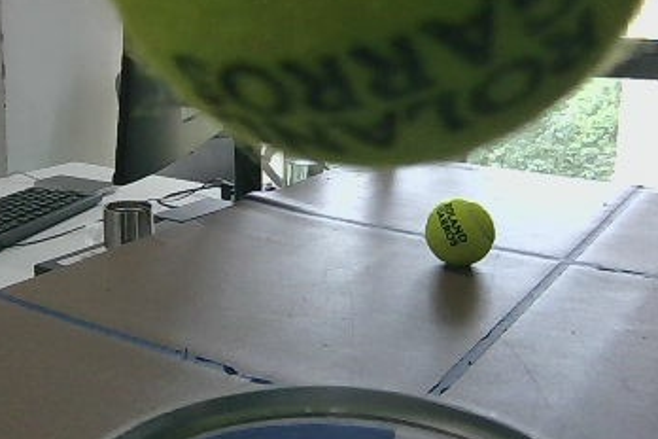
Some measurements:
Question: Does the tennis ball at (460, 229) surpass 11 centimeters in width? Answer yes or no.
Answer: No

